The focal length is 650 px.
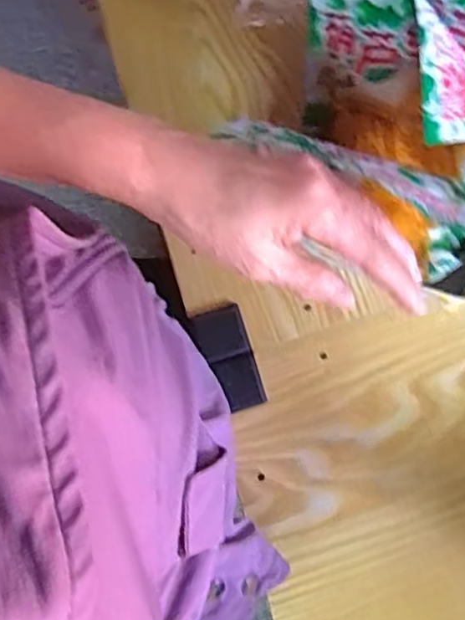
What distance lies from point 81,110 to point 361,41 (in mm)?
188

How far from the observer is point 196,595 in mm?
372

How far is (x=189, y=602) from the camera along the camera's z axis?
367mm

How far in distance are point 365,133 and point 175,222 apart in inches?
6.64

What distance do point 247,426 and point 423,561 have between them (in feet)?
0.549

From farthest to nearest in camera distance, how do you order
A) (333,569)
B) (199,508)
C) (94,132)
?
(333,569)
(199,508)
(94,132)

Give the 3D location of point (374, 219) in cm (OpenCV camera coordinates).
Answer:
(7.5, -4.8, 33.1)

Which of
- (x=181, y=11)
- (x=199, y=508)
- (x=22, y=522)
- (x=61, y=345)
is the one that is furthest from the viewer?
(x=181, y=11)

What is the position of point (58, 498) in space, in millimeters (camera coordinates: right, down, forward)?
(-42, 46, 168)

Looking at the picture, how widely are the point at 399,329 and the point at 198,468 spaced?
0.224m

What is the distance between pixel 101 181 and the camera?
1.043ft

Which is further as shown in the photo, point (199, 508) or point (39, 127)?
point (199, 508)

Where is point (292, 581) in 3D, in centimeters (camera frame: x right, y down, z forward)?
(4.6, 20.4, 49.3)

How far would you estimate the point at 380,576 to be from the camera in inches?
19.10

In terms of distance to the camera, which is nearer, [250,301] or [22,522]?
[22,522]

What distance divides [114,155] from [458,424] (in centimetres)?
33.9

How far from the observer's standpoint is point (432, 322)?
0.510 meters

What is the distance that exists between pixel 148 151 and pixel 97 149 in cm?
2.3

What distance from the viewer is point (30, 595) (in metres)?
0.152

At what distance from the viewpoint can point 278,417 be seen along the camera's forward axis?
0.514 m

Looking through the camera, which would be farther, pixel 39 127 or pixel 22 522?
pixel 39 127

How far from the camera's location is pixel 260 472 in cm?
51.0

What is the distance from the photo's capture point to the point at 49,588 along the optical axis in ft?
0.504
